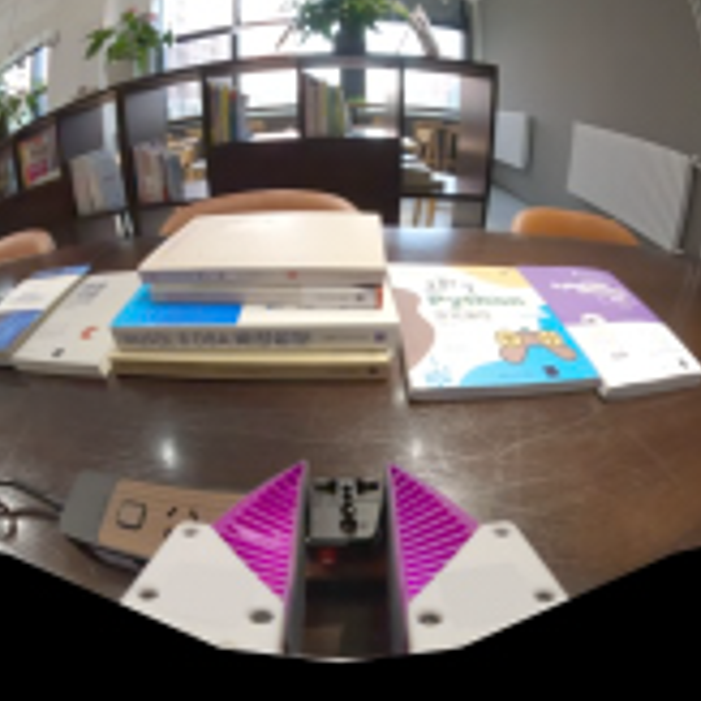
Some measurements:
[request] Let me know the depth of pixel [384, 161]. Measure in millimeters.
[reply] That's 1295 millimeters.
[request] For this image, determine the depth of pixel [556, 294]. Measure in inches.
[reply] I'd say 17.6 inches.
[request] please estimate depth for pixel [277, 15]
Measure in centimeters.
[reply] The camera is 389.0 centimeters from pixel [277, 15].
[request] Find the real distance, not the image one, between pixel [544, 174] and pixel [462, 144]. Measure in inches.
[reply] 107.5 inches or so.
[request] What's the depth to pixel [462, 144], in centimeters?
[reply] I'd estimate 164.0 centimeters.
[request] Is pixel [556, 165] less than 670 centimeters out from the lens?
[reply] Yes
